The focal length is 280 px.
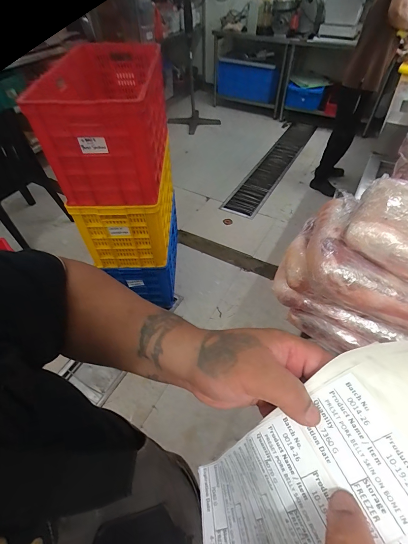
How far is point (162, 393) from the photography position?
4.295ft

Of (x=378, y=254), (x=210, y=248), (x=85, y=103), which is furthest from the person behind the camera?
(x=210, y=248)

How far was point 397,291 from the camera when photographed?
330mm

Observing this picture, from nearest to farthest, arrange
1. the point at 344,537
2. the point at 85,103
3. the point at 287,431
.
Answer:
the point at 344,537, the point at 287,431, the point at 85,103

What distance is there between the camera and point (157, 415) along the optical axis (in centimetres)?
128.1

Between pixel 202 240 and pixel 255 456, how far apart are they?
1.824 meters

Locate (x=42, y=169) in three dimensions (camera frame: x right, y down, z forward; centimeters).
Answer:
(-111.3, -70.7, 192.5)

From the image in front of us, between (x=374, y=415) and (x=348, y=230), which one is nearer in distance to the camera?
(x=374, y=415)

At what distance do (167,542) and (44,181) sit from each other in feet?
7.239

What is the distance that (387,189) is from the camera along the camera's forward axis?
1.270 feet

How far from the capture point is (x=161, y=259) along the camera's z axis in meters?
1.307

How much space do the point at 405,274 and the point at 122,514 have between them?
384mm

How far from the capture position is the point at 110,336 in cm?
28.1

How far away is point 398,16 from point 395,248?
223.7 centimetres

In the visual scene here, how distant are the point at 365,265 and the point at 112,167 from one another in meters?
0.832

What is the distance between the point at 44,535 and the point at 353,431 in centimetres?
20.2

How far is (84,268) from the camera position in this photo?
34.1 centimetres

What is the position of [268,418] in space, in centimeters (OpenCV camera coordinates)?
(5.1, 11.7, 22.4)

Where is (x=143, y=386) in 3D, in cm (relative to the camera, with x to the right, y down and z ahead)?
(-29.2, 54.8, 134.3)

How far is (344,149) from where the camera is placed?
2.352 m

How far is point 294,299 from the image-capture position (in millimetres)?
469

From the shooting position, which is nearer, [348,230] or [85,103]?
[348,230]

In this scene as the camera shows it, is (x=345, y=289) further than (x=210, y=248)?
No
